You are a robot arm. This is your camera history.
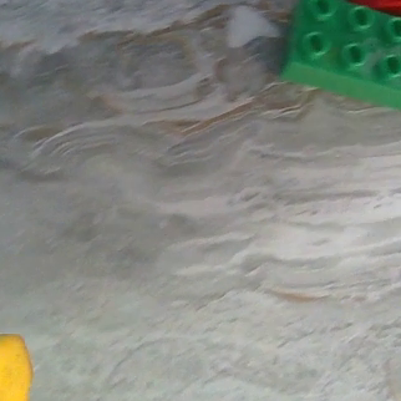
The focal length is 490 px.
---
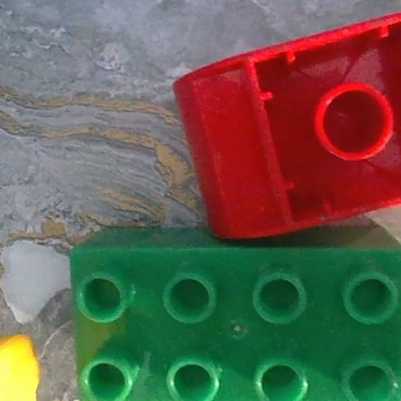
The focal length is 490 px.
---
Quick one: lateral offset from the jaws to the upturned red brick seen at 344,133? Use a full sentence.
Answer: Relative to the jaws, the side-to-side position of the upturned red brick seen at 344,133 is 0.6 inches right.
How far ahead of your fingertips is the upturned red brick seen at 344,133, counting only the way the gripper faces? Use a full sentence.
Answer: The approach depth from the fingertips to the upturned red brick seen at 344,133 is about 0.5 inches.
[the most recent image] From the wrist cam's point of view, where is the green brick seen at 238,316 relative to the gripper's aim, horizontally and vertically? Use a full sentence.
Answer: To aim the arm at the green brick seen at 238,316, jog it 0.1 inches left and 0.4 inches up.
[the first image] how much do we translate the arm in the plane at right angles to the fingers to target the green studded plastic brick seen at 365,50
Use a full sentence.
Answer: To center the green studded plastic brick seen at 365,50 on the tool axis, the gripper moves 1.6 inches right and 1.4 inches up.
